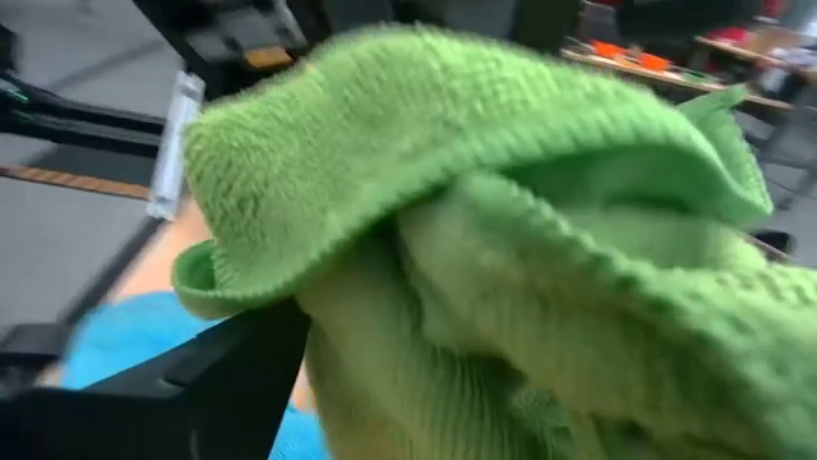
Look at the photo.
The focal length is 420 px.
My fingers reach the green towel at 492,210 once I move 0.2 centimetres right, 3.5 centimetres up and 3.2 centimetres back.
